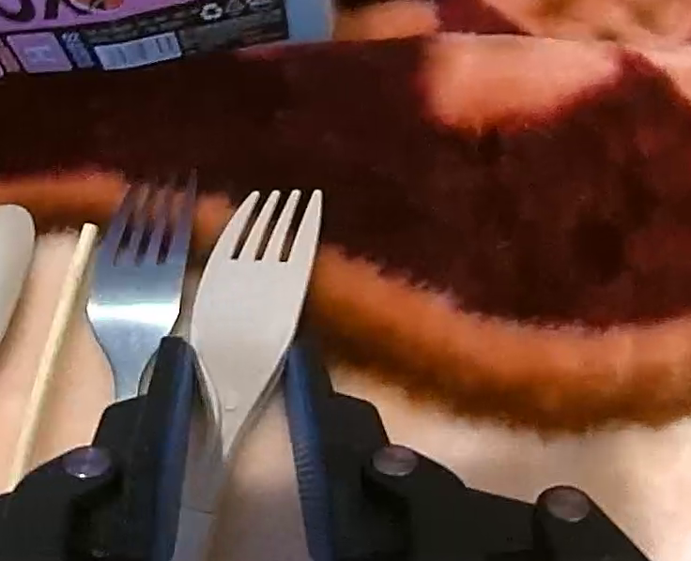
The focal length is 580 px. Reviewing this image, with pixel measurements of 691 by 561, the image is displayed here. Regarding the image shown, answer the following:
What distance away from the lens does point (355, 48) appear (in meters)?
0.162

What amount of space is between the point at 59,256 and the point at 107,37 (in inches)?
2.70

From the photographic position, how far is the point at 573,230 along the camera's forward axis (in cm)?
13.6

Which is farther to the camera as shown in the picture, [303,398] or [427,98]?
[427,98]

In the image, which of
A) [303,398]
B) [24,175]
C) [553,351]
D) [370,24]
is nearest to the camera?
[303,398]

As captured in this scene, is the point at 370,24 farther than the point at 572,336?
Yes

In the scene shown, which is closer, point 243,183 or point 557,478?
point 557,478

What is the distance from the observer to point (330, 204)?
0.142m

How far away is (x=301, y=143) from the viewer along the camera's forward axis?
0.490ft

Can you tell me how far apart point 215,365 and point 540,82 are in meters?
0.117

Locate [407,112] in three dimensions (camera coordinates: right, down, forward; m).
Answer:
(0.018, -0.045, 0.152)

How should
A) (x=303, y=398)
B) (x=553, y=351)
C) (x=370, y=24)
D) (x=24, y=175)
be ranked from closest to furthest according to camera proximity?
(x=303, y=398) → (x=553, y=351) → (x=24, y=175) → (x=370, y=24)

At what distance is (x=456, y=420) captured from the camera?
0.121 meters

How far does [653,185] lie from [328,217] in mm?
89

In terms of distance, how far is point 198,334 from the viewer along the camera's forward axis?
0.404 ft

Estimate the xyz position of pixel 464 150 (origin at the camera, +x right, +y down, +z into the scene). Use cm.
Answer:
(3.2, -3.3, 14.6)

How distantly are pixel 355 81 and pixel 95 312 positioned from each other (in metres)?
0.094

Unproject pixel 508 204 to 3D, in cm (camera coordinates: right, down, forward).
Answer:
(4.1, -1.8, 14.0)

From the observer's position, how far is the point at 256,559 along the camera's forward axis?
0.366 ft

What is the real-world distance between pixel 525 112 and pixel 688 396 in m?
0.086

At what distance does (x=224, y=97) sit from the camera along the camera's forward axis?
157mm

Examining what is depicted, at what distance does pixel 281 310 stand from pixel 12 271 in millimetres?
73

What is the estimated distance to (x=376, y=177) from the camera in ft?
0.473
